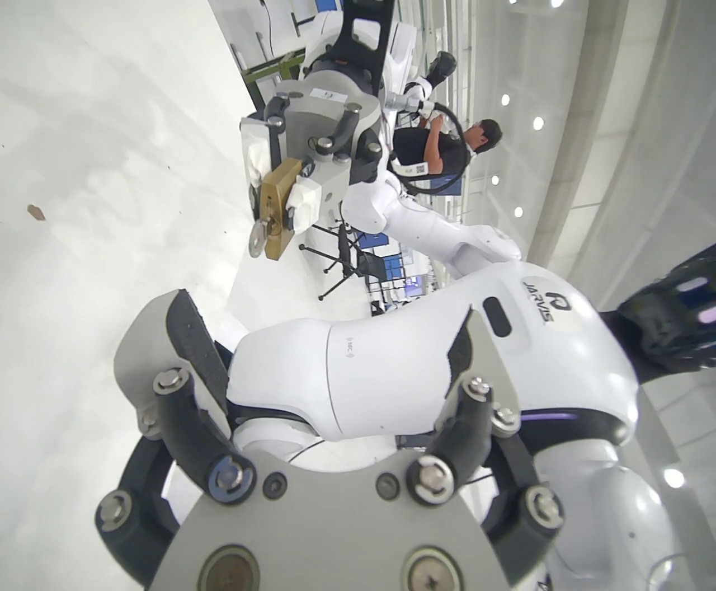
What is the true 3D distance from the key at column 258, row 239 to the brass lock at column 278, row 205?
1.8cm
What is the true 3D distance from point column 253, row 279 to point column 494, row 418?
178.9cm
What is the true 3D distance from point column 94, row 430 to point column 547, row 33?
544.3cm
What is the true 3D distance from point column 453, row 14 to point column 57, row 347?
602.4cm
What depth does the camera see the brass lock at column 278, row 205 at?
12.3cm
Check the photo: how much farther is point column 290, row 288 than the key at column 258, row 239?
219.0cm
